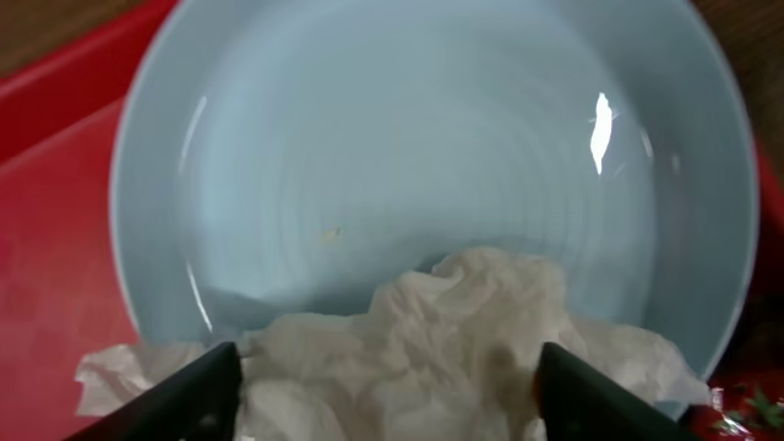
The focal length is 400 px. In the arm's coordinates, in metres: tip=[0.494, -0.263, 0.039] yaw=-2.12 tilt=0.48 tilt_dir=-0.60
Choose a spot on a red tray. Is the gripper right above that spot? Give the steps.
Red tray: pixel (64, 319)
Where the gripper would land: (388, 362)
Offset right in the image ≈ -0.108 m
Offset up in the image ≈ 0.001 m
Image right, in the arm's axes = (cos(yaw), sin(yaw)) = (cos(-2.12), sin(-2.12)) = (-0.522, -0.853)
Image up, in the arm's axes = (-sin(yaw), cos(yaw)) = (0.853, -0.522)
Move = offset right * image right + offset up * image up = -0.108 * (-0.522, -0.853) + 0.001 * (0.853, -0.522) = (0.057, 0.092) m
New position = tip + move = (0.494, -0.263) + (0.057, 0.092) = (0.551, -0.171) m
Distance to move = sqrt(0.057^2 + 0.092^2) = 0.108 m
Lined up (within 0.02 m)? 0.108 >= 0.02, so no
